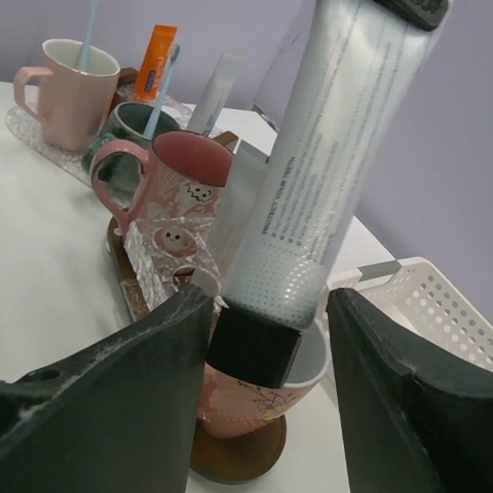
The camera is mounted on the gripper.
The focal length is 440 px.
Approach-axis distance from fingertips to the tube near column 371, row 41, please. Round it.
6cm
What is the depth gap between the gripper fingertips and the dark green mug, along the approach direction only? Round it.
31cm
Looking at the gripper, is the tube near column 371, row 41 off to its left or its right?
right
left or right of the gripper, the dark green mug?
left
